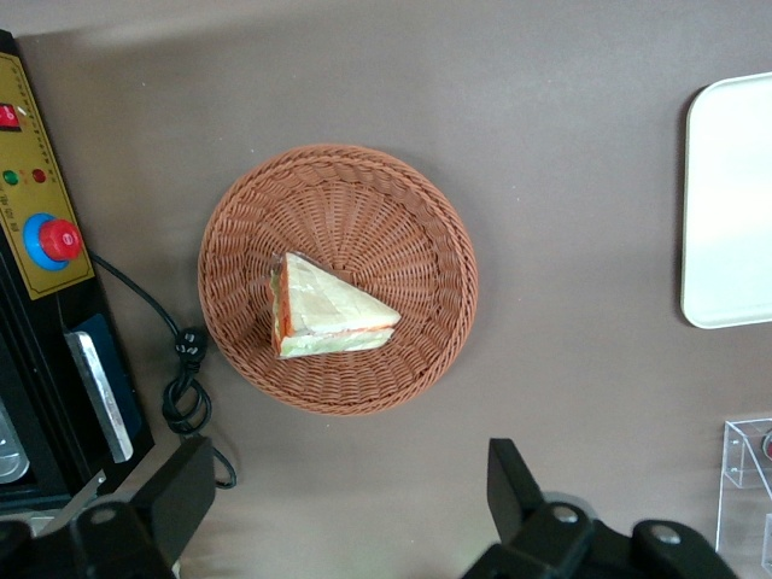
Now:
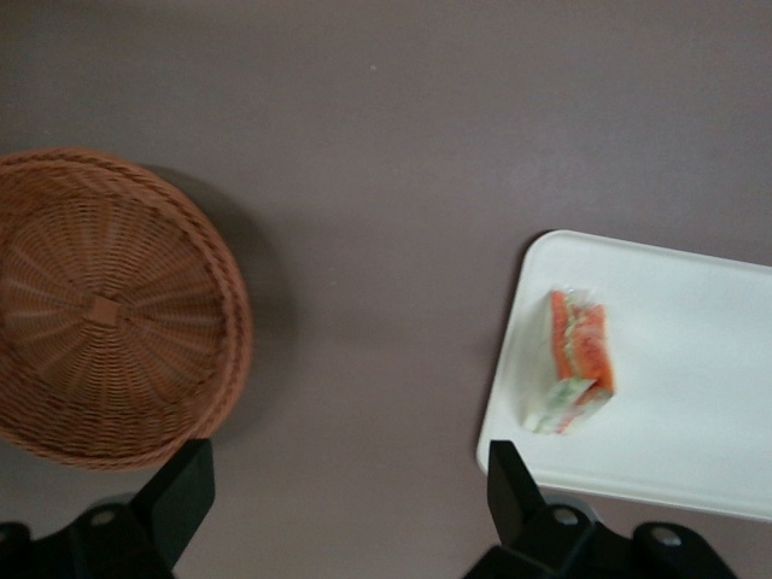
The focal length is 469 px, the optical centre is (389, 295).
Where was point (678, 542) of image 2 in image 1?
on the gripper
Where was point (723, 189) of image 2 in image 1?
out of view
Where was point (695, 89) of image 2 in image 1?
out of view
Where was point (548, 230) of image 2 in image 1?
[703, 88]
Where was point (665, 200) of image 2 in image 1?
out of view
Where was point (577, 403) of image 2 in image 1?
out of view
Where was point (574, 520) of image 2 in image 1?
on the gripper
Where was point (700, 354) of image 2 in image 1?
out of view
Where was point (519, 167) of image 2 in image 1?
[662, 38]
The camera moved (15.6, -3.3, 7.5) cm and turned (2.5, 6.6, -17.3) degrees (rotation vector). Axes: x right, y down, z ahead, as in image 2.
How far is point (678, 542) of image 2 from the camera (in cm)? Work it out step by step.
Match in image 1: it moves with the camera, so can't triangulate
Depth by eye: about 9.3 cm
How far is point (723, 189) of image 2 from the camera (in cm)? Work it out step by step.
Match in image 1: out of view, so can't triangulate
Depth by eye: about 42.8 cm
